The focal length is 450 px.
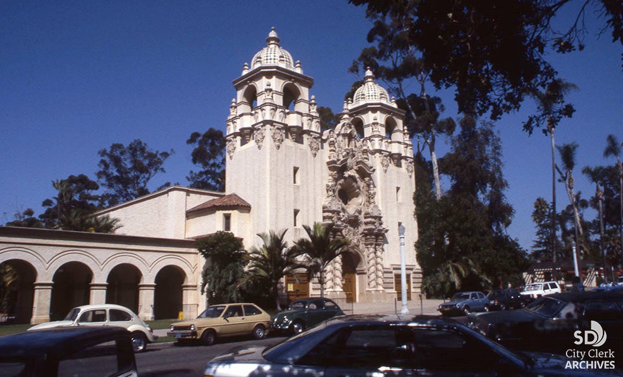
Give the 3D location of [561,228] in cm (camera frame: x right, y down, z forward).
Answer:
(3943, 624, 7100)

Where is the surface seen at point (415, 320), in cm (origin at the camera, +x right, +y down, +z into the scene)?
(117, 150, 511)

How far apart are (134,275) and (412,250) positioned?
23195 millimetres

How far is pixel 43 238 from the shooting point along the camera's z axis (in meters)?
22.7

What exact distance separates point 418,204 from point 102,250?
27.3m

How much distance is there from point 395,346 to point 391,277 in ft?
108

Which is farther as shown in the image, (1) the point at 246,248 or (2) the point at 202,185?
(2) the point at 202,185

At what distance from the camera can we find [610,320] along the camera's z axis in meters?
9.28

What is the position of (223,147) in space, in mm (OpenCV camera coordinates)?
(-12401, -5766, 63531)

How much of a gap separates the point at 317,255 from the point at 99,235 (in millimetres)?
12042

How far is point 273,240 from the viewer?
2516 centimetres

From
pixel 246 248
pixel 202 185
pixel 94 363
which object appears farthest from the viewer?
pixel 202 185

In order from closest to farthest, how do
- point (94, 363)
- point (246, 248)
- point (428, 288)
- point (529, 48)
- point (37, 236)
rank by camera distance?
point (94, 363) < point (529, 48) < point (37, 236) < point (246, 248) < point (428, 288)

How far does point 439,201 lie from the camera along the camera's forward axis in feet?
130

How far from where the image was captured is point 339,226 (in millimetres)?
34000

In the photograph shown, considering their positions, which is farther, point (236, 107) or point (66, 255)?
point (236, 107)

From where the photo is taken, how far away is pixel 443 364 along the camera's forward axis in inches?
187

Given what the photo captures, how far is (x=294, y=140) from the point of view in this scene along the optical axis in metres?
33.0

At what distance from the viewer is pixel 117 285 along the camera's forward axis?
94.9ft

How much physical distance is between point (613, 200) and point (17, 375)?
8221 centimetres

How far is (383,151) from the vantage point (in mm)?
39812

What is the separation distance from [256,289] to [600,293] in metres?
19.6

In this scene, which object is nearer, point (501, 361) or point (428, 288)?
point (501, 361)
